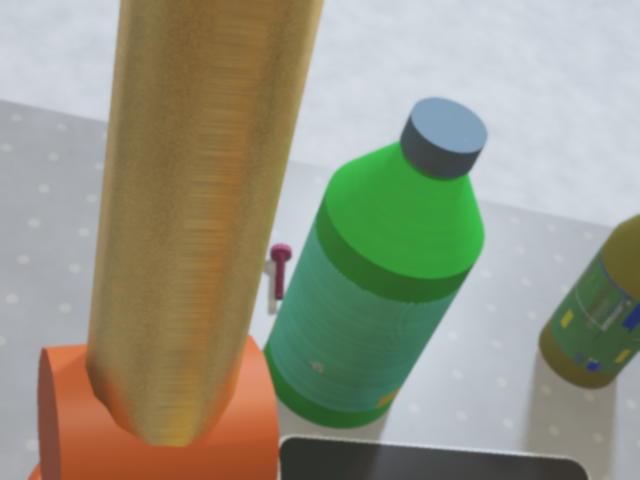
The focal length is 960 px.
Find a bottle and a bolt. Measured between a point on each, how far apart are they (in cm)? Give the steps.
Bottle: pixel (379, 269), depth ~ 36.3 cm
Bolt: pixel (280, 259), depth ~ 49.0 cm
Difference across the image ~ 4.3 cm
Depth difference = 49.0 - 36.3 = 12.7 cm
Straight-line distance = sqrt(difference across the image**2 + depth difference**2) = sqrt(4.3**2 + 12.7**2) = 13.4 cm
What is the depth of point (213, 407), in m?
0.281
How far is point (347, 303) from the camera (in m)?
0.381
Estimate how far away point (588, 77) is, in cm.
220.6
